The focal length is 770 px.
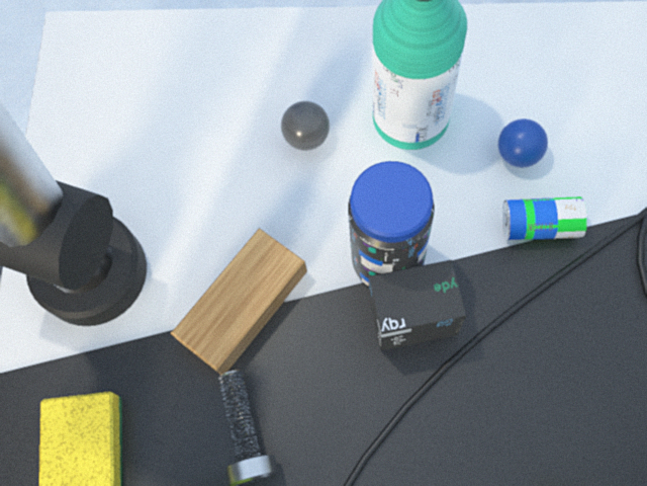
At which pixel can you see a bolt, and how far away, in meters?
(244, 434), 0.574 meters

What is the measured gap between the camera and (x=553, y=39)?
703mm

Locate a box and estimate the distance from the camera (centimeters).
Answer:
(416,305), 56.1 centimeters

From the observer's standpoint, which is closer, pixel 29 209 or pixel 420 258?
pixel 29 209

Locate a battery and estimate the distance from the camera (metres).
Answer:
(544, 218), 0.612 metres

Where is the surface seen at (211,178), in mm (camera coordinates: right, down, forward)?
(-98, -56, 677)

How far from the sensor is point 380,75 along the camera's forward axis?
0.589 meters

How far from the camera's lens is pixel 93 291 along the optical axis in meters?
0.612

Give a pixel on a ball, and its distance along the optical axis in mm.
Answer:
(523,143), 629 mm

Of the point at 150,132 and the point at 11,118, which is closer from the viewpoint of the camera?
the point at 11,118

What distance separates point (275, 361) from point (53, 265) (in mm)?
194

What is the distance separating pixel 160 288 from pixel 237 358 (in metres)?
0.092

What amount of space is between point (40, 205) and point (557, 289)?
398mm

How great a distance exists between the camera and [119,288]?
0.612 metres

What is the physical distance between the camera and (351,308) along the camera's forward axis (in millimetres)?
630

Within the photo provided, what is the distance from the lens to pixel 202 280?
0.647 metres

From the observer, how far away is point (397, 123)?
63.5 cm

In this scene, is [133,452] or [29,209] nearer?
[29,209]

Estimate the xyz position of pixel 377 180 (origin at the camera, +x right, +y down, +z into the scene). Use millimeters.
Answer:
(37, -42, 523)

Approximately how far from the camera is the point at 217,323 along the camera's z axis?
0.600 metres

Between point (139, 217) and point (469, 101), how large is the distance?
0.309 meters
